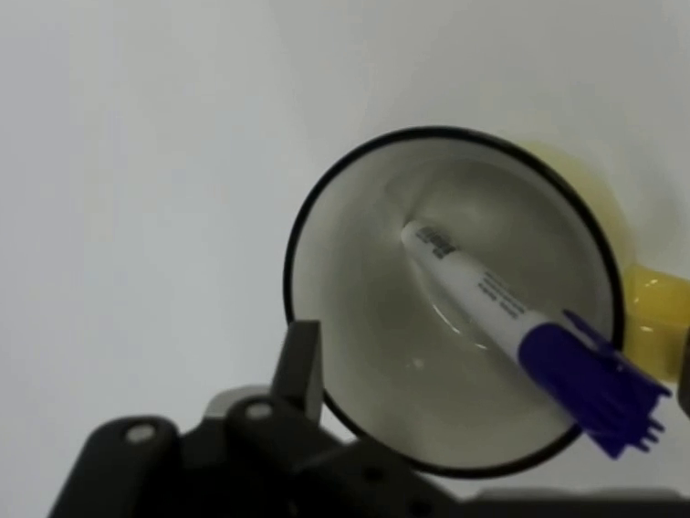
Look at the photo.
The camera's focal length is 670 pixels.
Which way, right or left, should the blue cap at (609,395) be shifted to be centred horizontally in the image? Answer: Left.
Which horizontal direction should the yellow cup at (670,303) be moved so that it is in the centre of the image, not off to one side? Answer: Left.
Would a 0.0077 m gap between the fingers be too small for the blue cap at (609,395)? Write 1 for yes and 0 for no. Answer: 1
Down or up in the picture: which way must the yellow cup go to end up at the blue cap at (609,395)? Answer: Down.
